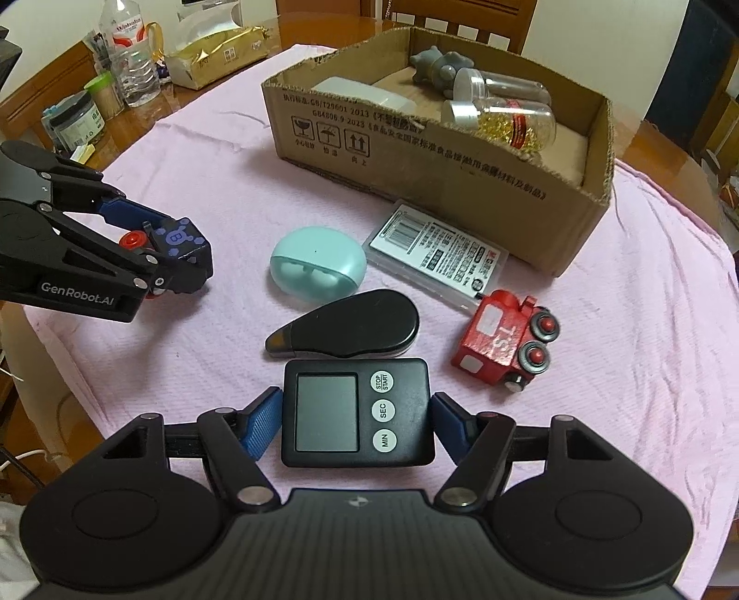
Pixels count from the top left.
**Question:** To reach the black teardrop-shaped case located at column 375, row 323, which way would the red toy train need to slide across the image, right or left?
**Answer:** left

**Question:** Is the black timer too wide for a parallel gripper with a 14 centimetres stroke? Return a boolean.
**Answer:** false

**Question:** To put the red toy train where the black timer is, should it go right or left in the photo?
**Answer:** left

